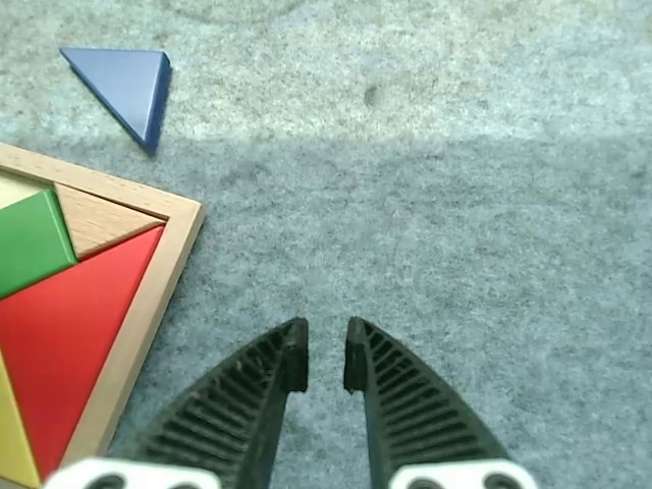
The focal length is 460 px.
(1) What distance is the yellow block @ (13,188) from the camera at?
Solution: 188 mm
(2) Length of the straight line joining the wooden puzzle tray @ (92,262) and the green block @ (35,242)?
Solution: 23 mm
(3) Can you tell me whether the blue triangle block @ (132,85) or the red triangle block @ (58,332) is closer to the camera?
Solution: The red triangle block
